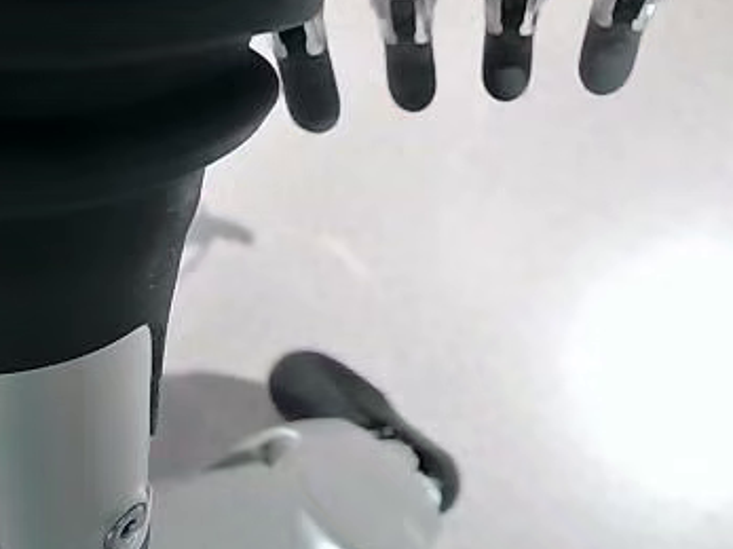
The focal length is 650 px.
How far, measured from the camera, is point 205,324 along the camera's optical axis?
63.8 centimetres

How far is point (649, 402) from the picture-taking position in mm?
561

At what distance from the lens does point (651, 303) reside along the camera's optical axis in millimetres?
565

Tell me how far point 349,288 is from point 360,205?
0.08 m

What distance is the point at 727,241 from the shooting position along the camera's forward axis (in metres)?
0.56

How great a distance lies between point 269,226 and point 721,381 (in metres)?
0.44

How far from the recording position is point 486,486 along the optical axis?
1.907 ft

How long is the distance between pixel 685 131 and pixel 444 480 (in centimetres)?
38.9

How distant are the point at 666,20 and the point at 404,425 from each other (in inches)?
18.17

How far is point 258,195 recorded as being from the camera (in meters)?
0.64

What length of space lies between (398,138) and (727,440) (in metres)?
0.40

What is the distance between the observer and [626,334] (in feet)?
1.86

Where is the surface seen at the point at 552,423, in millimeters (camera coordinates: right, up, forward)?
(165, -131, 575)

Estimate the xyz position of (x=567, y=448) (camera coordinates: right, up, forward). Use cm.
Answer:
(17.7, -15.2, 57.1)

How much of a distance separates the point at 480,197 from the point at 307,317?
0.644 feet

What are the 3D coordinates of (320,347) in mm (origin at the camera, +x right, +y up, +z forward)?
(-40, -65, 618)

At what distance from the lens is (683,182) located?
22.31 inches

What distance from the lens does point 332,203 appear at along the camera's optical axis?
62.6 cm
